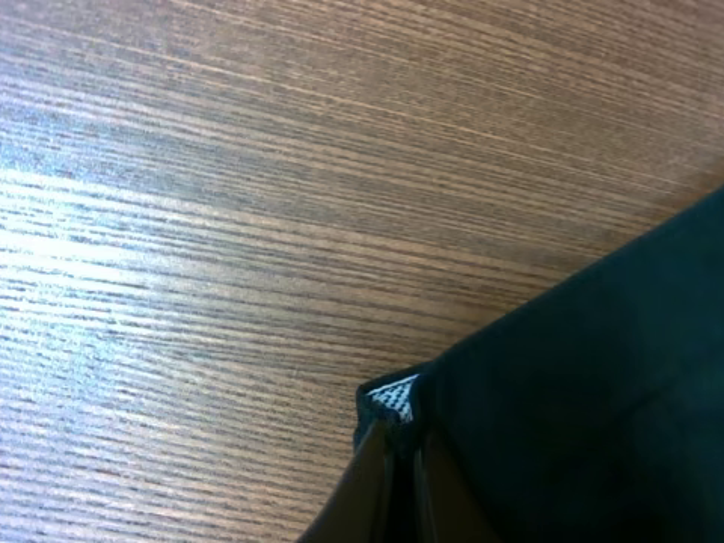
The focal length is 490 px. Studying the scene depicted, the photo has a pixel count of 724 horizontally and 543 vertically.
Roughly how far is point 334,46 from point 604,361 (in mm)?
114

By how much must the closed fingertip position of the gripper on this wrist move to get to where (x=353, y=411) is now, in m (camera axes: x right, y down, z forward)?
(-0.010, 0.000, 0.025)

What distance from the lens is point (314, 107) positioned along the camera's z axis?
13.1cm

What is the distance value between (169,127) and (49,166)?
28 mm

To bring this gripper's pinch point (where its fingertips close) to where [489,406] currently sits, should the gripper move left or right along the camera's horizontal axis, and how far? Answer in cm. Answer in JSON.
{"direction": "right", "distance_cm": 2.4}

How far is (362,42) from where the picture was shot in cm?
13.5

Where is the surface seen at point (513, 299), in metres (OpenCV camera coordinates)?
(0.041, 0.008, 0.130)

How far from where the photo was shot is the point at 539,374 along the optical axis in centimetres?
12.6

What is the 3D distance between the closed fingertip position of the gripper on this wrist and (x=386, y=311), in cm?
3.8

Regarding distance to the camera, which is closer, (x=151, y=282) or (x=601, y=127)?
(x=151, y=282)

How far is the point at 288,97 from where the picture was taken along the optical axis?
13.0 cm

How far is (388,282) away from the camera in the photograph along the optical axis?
126mm

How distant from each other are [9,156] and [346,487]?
0.357 ft

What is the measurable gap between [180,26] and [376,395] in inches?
4.17

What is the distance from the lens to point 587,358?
5.03 inches

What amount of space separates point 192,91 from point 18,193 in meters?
0.046

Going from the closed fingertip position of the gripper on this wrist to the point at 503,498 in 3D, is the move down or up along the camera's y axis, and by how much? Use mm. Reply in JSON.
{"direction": "down", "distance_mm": 24}

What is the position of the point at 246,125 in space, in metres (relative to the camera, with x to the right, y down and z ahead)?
(-0.029, -0.037, 0.128)

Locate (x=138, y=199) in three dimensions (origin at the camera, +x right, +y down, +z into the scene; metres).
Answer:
(-0.053, -0.017, 0.121)

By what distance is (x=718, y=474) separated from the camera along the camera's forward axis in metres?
0.127

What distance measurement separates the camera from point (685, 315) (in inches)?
5.24

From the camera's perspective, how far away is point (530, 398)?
0.125 meters

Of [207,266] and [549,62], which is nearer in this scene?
[207,266]

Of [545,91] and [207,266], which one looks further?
[545,91]

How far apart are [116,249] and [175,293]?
1.7cm
